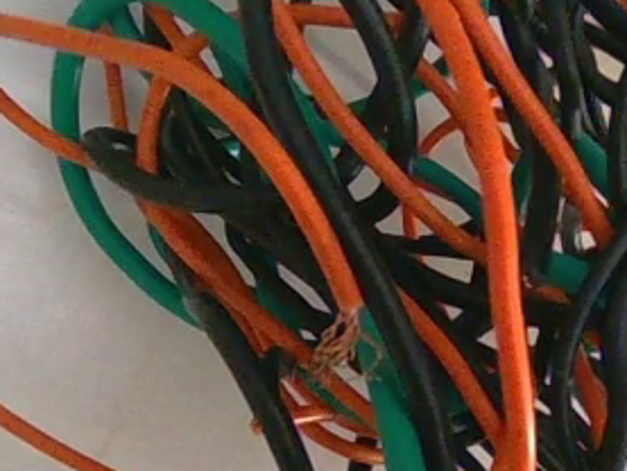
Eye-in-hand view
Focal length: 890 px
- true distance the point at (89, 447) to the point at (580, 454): 6 centimetres
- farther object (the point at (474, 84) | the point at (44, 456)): the point at (44, 456)
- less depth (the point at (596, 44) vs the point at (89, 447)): the point at (596, 44)
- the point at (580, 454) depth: 7 centimetres
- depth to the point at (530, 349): 8 centimetres
